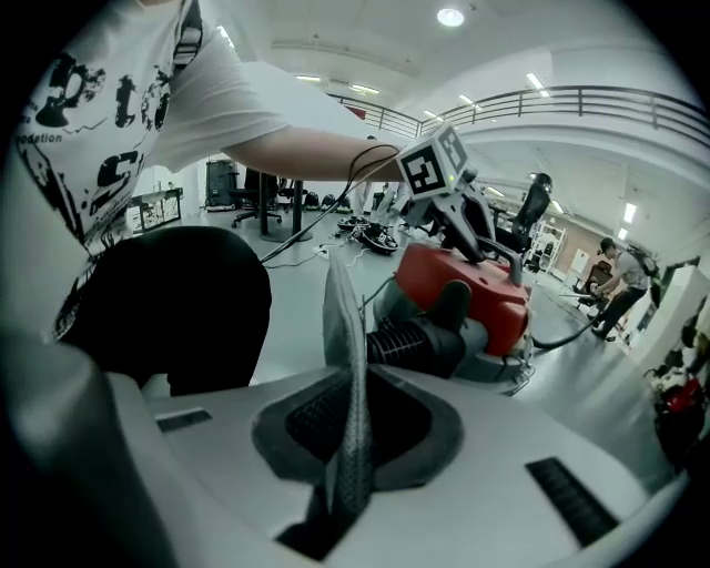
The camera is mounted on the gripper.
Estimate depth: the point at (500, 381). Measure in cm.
16.4 cm
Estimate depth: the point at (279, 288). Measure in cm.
84.3 cm
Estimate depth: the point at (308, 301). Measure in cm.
79.7 cm
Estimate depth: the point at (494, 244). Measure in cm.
21.2 cm
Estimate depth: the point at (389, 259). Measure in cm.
150.3 cm
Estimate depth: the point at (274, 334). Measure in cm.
59.7 cm
